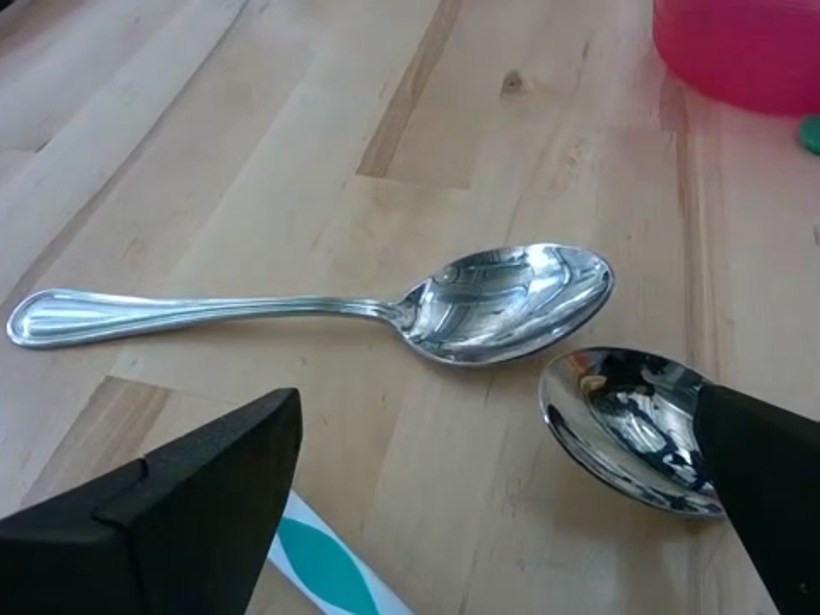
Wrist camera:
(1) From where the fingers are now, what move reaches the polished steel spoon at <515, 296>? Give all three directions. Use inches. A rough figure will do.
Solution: right by 0, up by 0, forward by 2
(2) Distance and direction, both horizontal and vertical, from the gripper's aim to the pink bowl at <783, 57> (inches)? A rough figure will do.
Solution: right by 4, up by 3
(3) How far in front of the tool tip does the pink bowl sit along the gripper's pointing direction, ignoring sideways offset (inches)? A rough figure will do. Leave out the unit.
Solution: 5
